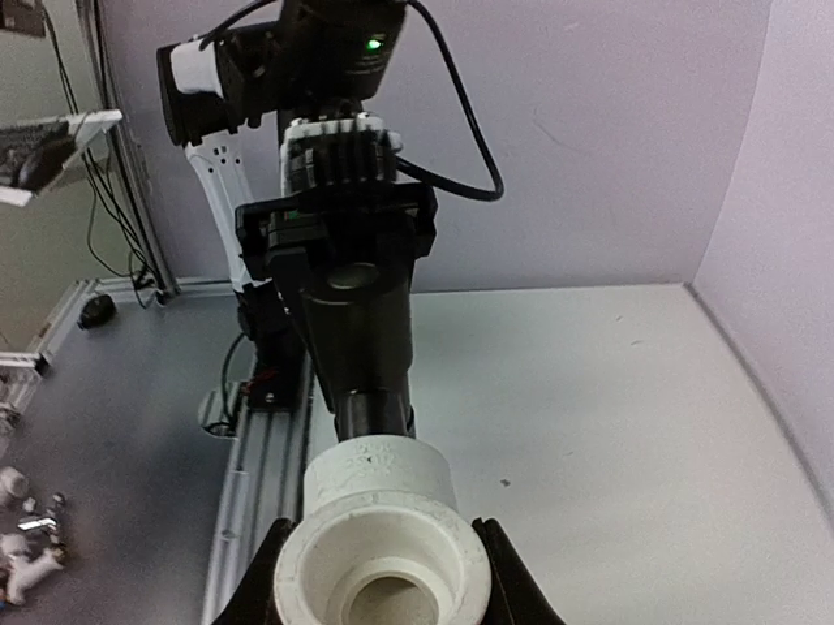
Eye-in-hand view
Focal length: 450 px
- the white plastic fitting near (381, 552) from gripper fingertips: 1.9 cm
